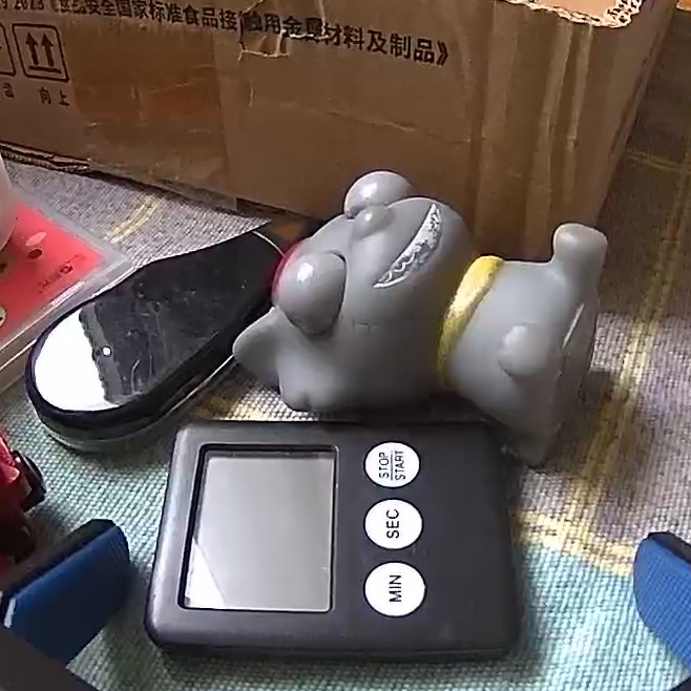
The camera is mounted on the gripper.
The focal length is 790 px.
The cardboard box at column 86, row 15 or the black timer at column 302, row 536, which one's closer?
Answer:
The black timer is in front.
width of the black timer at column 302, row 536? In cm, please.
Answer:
About 6.8 cm.
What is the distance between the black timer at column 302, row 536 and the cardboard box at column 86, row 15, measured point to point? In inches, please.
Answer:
The distance is about 5.9 in.
